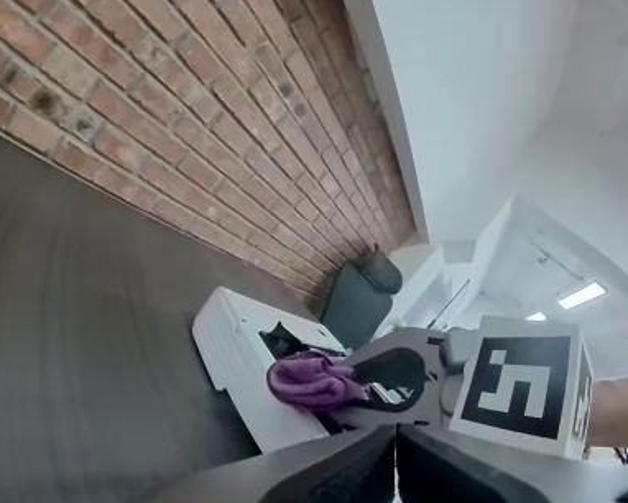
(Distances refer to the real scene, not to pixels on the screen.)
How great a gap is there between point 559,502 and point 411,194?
120.9 centimetres

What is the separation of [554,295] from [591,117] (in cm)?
314.2

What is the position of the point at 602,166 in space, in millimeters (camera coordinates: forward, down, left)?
(1064, -803, -2020)

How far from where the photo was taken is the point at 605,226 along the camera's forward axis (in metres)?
0.943

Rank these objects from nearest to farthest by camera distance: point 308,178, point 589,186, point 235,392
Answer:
point 235,392 < point 308,178 < point 589,186

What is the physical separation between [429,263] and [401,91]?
1.103 meters

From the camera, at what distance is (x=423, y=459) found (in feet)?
0.208

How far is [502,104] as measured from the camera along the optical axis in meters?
0.987

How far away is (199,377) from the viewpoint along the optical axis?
28.0 cm

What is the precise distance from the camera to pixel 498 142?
1203 millimetres

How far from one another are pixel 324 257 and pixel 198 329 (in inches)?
32.28

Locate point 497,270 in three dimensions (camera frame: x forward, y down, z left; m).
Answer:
(3.893, 0.236, -3.440)

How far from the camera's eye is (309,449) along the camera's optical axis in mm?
72

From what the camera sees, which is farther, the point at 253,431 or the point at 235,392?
the point at 235,392

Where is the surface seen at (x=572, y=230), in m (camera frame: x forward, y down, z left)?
(1.067, -0.233, -1.615)

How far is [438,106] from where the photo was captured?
30.18 inches

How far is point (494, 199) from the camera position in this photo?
135.9 centimetres

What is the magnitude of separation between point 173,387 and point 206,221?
1.761 feet

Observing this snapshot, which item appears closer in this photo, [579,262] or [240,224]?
[240,224]

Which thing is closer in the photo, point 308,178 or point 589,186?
point 308,178

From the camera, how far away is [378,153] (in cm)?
95.9

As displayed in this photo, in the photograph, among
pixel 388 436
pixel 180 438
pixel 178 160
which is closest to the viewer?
pixel 388 436

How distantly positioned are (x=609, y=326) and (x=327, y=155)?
190.30 inches
